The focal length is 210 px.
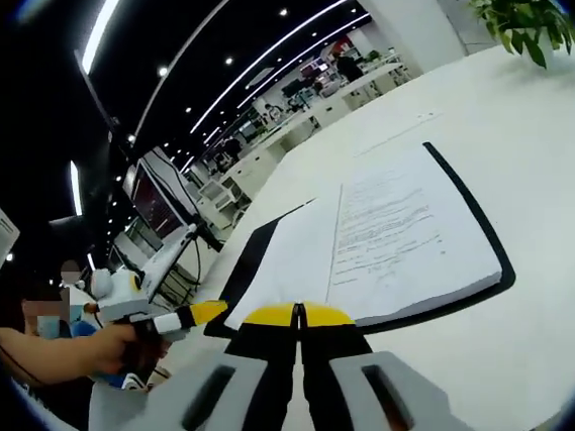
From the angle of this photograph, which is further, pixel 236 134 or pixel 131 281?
pixel 236 134

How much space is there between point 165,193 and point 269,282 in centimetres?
37.8

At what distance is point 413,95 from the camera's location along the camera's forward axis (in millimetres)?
572

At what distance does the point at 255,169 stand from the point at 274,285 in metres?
2.618

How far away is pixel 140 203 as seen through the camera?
649 millimetres

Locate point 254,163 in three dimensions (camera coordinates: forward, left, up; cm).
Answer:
(276.9, 44.7, 70.0)

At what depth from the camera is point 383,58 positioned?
12.038 feet

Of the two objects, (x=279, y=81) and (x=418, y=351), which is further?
(x=279, y=81)

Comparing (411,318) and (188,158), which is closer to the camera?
(411,318)

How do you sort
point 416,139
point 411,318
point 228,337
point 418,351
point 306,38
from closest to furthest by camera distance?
point 418,351 → point 411,318 → point 228,337 → point 416,139 → point 306,38

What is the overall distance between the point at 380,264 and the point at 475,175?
0.596ft

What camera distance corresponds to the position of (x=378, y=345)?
15.5 cm

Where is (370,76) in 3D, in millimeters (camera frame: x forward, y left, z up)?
(2080, -1010, 1723)

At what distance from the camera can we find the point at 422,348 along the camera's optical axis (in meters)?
0.123

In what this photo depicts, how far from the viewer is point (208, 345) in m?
0.319

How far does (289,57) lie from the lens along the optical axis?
5.148 meters

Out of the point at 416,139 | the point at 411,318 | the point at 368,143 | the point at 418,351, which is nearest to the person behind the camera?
the point at 418,351

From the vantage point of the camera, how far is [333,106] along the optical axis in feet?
6.853

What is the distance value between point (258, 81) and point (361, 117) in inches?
232.89

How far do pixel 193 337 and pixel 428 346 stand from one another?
434 millimetres

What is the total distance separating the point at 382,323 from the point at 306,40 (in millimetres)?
7047

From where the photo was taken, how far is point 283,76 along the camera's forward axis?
213.12 inches

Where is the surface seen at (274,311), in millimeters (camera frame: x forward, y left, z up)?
(94, 6, -46)
